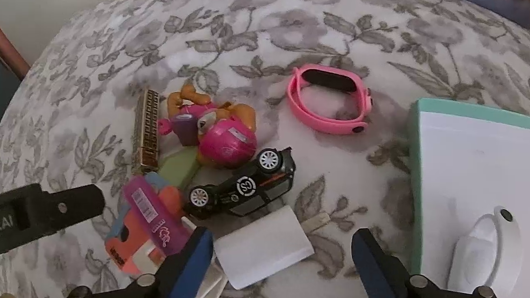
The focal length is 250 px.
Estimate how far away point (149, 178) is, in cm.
15.8
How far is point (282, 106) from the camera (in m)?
0.185
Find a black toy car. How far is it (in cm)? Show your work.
Location: (262, 179)
Endpoints: (193, 215), (293, 161)
Size in pixels = sqrt((293 - 193)^2 + (215 - 161)^2) = 114 px
Physical size: about 6.4 cm
Distance = focal length * physical size / size in pixels = 250 * 6.4 / 114 = 14.0 cm
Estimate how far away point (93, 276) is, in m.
0.150
